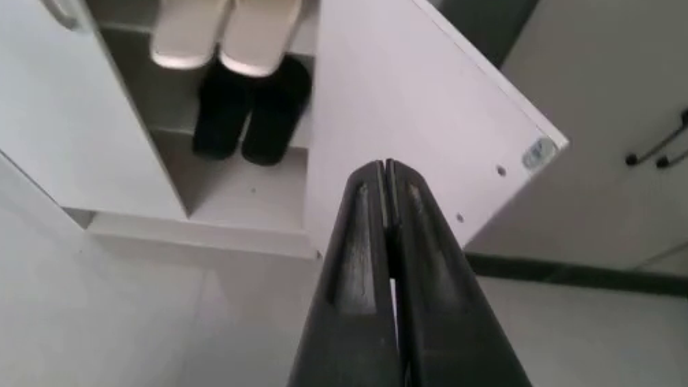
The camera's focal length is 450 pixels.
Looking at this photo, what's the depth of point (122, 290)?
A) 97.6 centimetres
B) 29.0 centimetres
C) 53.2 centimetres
A)
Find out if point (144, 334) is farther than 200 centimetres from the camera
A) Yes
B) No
B)
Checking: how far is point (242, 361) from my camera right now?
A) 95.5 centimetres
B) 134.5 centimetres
A)
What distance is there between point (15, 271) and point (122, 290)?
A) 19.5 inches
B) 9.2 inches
B)
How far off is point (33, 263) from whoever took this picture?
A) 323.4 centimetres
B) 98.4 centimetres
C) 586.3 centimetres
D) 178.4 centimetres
B)
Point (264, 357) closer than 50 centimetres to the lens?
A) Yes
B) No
B)
